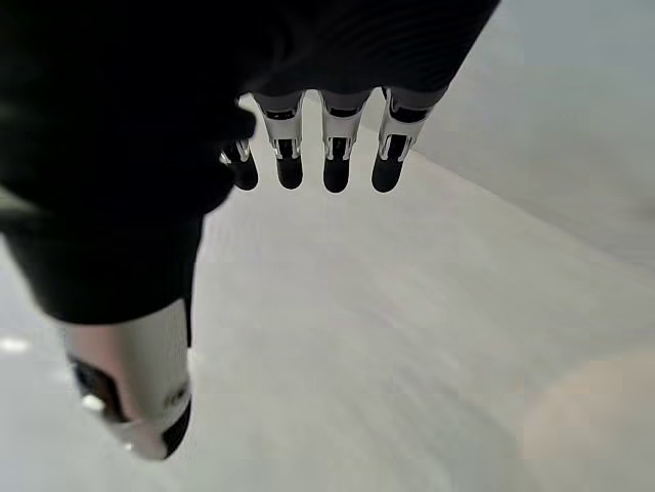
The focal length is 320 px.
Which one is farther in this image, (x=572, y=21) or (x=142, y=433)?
(x=572, y=21)

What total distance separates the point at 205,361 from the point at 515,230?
1.575 feet

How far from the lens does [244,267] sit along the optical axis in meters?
0.344

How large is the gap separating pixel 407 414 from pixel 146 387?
0.304 meters

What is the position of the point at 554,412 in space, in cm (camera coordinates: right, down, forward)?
(27.4, 17.0, 36.4)

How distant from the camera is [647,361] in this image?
444mm

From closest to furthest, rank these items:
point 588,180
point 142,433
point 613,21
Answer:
point 142,433 < point 613,21 < point 588,180

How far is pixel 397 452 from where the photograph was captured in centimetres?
29.7

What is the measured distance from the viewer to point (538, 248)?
0.494 m

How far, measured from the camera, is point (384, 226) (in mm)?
430

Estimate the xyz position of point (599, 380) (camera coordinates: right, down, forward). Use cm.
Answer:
(36.2, 15.0, 40.4)

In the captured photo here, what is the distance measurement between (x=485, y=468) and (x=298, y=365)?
0.679ft

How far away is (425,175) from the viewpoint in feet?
1.657

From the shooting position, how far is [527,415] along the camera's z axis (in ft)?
1.156

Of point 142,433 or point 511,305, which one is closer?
point 142,433

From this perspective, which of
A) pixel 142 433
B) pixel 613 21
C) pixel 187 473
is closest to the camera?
pixel 142 433

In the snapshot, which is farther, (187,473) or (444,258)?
(444,258)

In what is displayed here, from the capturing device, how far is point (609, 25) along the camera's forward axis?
1.099ft

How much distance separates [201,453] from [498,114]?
523 mm

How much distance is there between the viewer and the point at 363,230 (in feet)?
1.366

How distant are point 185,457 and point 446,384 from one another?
0.258 meters

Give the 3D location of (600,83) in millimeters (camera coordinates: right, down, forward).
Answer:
(342, -209, 377)

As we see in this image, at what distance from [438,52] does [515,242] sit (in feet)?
1.621
